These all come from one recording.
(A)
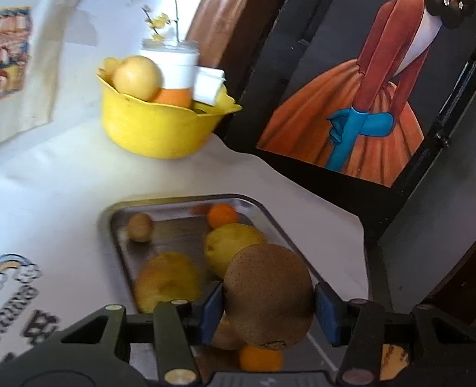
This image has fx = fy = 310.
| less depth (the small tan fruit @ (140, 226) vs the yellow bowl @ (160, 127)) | small tan fruit |
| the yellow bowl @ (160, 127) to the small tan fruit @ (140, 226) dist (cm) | 13.9 |
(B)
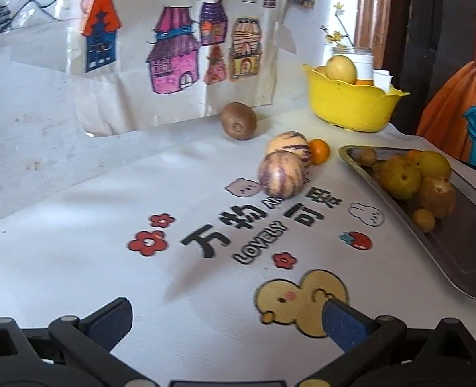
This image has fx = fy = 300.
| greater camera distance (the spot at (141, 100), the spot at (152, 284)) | spot at (141, 100) |
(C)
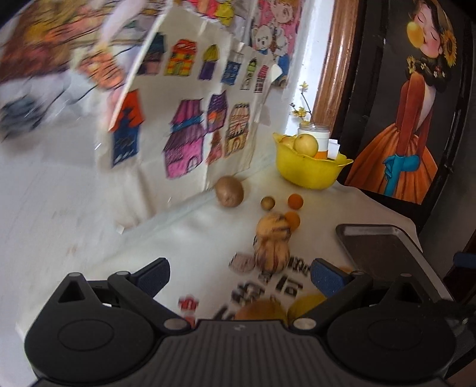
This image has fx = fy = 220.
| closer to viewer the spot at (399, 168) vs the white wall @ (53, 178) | white wall @ (53, 178) |
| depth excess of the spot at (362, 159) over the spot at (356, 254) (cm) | 48.4 |
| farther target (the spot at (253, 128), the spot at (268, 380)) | spot at (253, 128) |
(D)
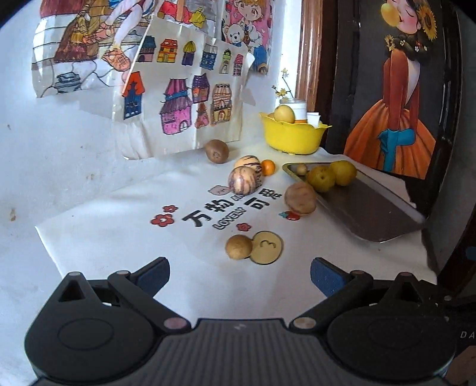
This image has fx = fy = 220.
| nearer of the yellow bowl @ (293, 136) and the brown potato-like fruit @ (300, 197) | brown potato-like fruit |
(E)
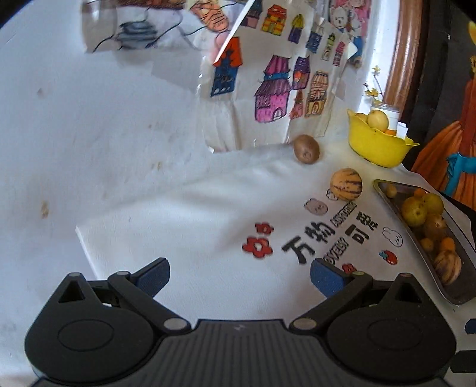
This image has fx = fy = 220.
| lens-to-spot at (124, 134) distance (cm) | 20.0 |
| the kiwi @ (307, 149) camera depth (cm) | 38.2 |
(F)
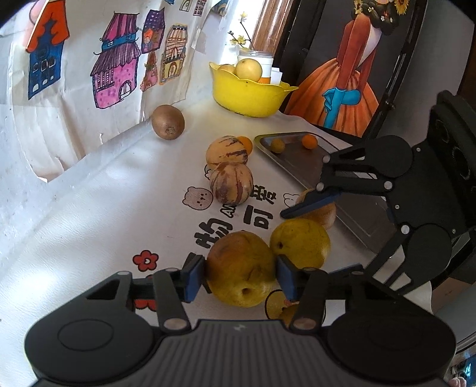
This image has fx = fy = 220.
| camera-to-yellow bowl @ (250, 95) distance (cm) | 42.5 |
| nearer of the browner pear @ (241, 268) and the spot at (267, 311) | browner pear @ (241, 268) |
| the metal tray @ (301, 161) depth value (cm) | 38.3 |
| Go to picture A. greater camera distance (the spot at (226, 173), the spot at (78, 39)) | spot at (226, 173) |
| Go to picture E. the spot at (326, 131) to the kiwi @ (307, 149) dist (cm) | 17.1 |
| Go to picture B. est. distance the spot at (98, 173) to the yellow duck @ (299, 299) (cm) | 25.0 |
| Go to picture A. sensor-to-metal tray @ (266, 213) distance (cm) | 37.2 |
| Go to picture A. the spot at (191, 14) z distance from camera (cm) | 44.9 |
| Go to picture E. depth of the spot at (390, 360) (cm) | 3.7 |
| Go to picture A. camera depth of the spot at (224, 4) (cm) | 43.0 |
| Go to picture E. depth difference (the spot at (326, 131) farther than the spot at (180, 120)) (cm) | 26.0 |
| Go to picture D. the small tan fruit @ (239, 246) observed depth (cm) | 21.7 |
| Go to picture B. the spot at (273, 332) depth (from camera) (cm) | 16.4 |
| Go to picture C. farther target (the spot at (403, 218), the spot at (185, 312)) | spot at (403, 218) |
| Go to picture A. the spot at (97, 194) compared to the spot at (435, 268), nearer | spot at (97, 194) |
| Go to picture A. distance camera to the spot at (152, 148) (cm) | 38.7 |
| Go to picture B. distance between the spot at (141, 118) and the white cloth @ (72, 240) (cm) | 16.1 |
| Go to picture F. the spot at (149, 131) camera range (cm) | 31.5 |
